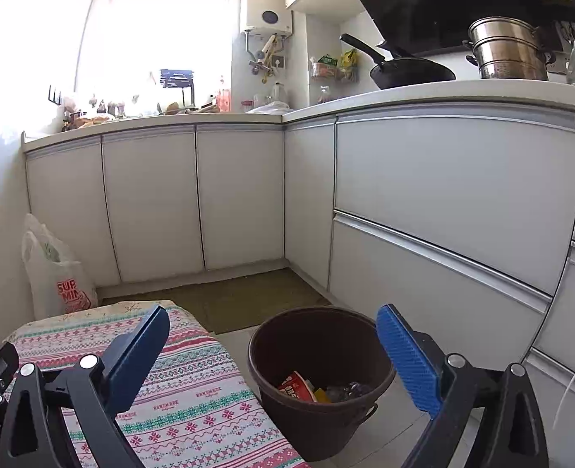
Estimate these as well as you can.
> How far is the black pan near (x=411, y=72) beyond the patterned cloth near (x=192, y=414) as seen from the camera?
36.6 cm
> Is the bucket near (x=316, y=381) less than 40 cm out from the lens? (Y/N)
N
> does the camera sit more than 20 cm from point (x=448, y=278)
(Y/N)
Y
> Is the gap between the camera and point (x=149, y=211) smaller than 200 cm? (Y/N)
Y
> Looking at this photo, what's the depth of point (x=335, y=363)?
52.3 cm
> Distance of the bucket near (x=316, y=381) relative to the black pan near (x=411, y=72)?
94.9 cm
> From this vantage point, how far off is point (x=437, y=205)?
49.9 cm
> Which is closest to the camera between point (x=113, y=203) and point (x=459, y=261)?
point (x=459, y=261)
